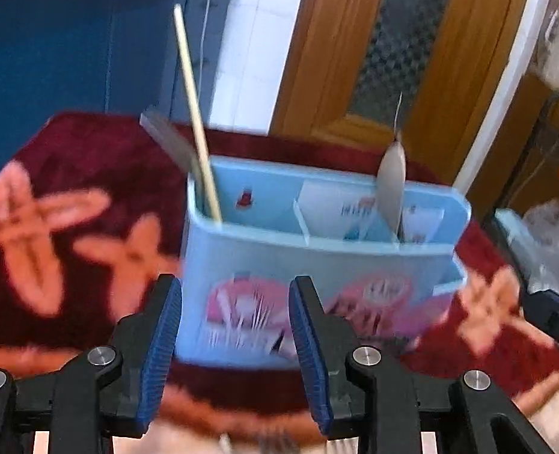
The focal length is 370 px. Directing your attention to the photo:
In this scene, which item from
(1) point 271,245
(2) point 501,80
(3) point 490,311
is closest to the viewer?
(1) point 271,245

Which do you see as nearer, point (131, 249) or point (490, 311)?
point (131, 249)

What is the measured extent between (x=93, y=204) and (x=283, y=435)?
244 mm

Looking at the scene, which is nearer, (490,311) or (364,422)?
(364,422)

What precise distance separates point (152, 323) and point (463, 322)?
12.94 inches

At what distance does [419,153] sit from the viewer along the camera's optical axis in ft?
4.86

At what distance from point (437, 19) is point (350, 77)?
1.418ft

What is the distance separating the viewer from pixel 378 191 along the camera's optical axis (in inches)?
8.93

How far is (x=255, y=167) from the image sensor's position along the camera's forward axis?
21.2cm

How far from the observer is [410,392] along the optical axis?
0.07 meters

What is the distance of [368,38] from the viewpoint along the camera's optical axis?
1.24 metres

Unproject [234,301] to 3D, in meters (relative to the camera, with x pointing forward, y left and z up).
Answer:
(0.186, 0.023, -0.038)

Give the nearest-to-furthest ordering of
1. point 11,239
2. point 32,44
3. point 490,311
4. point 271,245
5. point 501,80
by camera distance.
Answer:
point 271,245 < point 11,239 < point 490,311 < point 32,44 < point 501,80

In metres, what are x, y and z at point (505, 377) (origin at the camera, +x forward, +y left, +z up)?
(0.266, -0.203, -0.137)

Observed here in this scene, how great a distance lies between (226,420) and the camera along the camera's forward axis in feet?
0.65

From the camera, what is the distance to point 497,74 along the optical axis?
1.21 m

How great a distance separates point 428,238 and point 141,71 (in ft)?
3.16

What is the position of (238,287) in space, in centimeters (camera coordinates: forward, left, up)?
(17.9, 1.9, -3.0)

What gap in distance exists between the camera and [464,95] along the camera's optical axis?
4.268 ft

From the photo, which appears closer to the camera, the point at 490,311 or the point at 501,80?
the point at 490,311

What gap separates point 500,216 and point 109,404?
726mm

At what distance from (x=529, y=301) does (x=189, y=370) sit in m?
0.21

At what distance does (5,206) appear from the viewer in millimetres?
261
